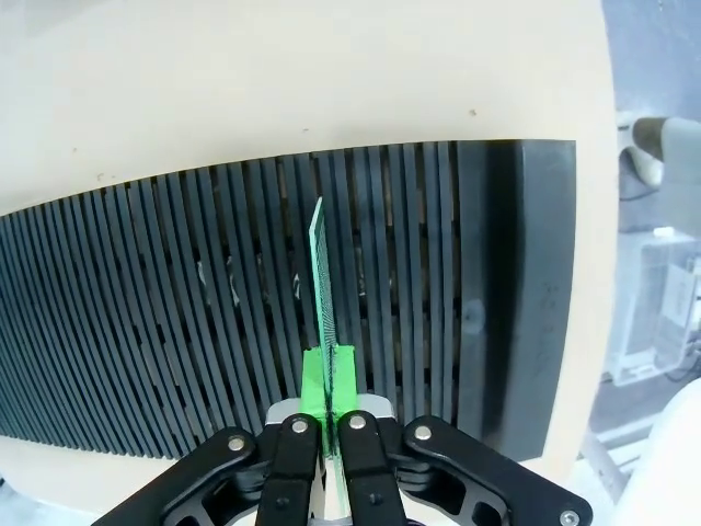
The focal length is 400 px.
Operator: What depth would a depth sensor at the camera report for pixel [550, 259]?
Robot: The camera sees pixel [550, 259] at a depth of 163 mm.
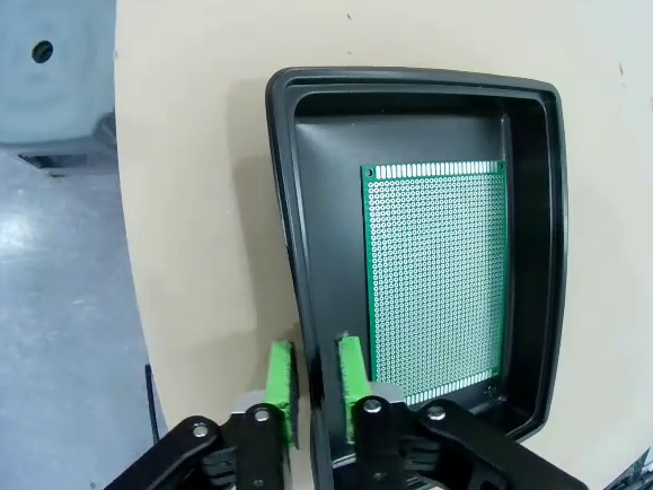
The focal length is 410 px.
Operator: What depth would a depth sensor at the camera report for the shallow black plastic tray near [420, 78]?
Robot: The camera sees the shallow black plastic tray near [420, 78] at a depth of 135 mm.
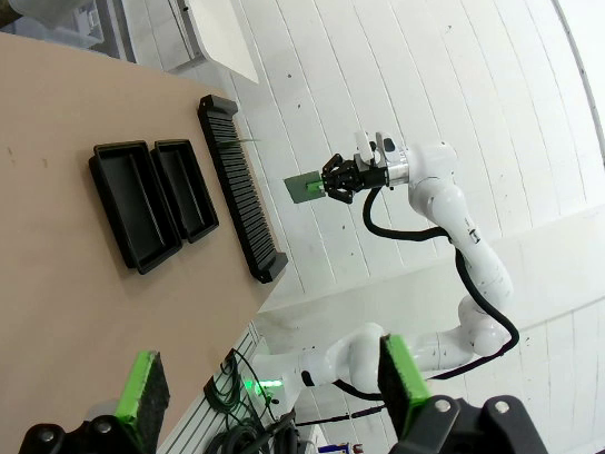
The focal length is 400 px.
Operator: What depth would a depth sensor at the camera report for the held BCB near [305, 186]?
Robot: The camera sees the held BCB near [305, 186] at a depth of 902 mm.
